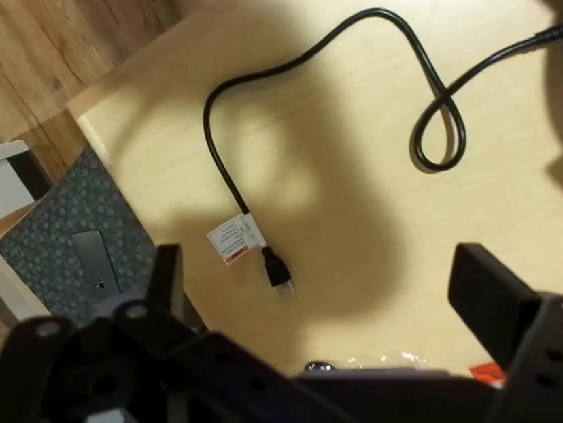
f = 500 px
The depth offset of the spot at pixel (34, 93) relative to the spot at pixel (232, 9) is 34.1 inches.
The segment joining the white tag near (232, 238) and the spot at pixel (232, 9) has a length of 10.3 inches.
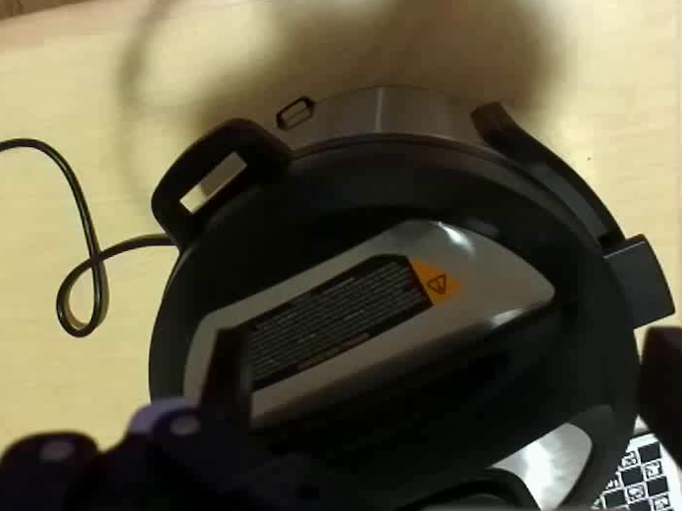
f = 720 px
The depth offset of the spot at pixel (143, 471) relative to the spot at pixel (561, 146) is -18.8 inches.
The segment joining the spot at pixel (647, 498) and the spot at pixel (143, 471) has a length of 27.1 inches.
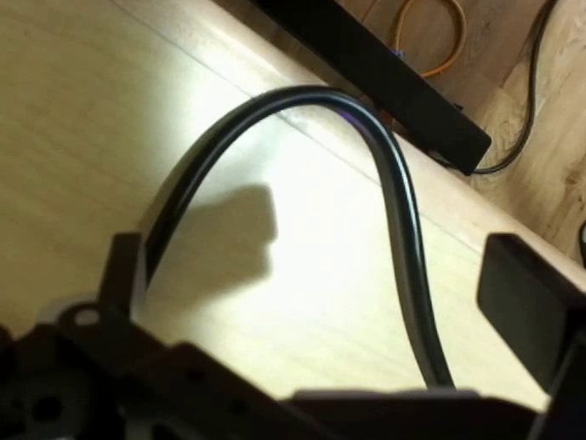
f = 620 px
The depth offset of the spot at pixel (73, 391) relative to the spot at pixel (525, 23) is -44.5 inches.
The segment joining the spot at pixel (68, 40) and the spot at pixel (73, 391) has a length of 5.4 inches.
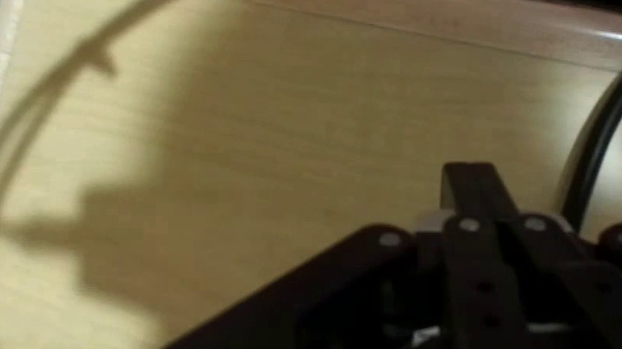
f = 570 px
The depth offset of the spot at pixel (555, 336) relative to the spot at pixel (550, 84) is -4.1 inches.
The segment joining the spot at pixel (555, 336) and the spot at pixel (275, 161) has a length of 5.7 inches.
